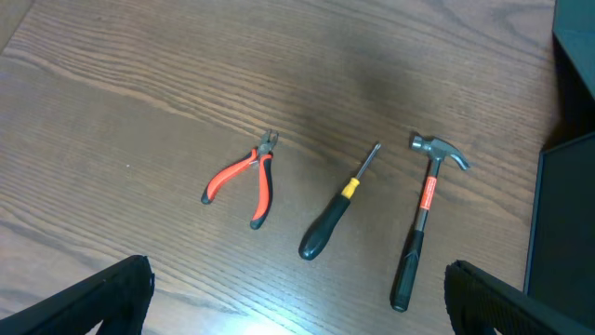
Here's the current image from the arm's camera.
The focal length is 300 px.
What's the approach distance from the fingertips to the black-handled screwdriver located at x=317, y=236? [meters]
0.179 meters
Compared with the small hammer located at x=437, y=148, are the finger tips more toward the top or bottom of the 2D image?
bottom
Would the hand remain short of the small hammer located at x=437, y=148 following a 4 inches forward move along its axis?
yep
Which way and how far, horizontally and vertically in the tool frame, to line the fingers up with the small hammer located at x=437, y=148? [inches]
6.0 inches to the right, 2.2 inches down
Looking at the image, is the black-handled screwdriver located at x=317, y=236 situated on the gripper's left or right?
right
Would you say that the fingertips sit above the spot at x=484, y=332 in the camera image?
yep
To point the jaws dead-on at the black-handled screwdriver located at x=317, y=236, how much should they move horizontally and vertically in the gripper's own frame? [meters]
0.019 meters to the right, 0.130 meters down
